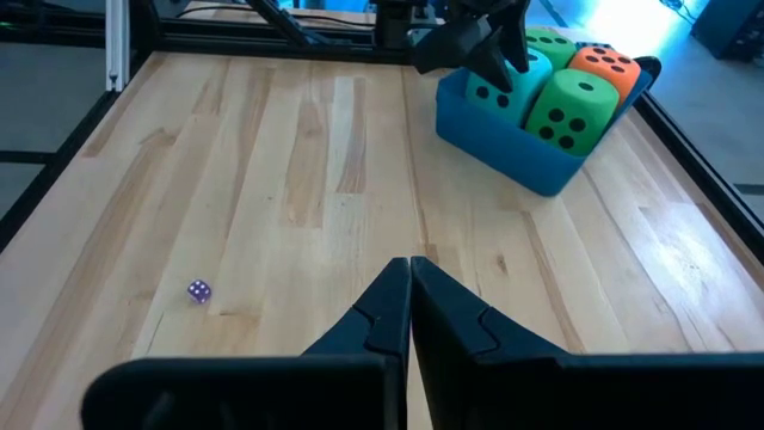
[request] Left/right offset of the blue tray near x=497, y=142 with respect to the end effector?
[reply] 11.9 cm right
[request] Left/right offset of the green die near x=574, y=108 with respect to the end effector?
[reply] 20.3 cm right
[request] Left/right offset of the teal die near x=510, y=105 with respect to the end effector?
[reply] 14.5 cm right
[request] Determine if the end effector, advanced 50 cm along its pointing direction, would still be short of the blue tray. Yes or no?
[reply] No
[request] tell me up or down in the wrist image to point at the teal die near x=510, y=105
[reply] Up
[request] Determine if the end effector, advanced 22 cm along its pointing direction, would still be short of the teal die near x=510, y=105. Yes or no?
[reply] Yes
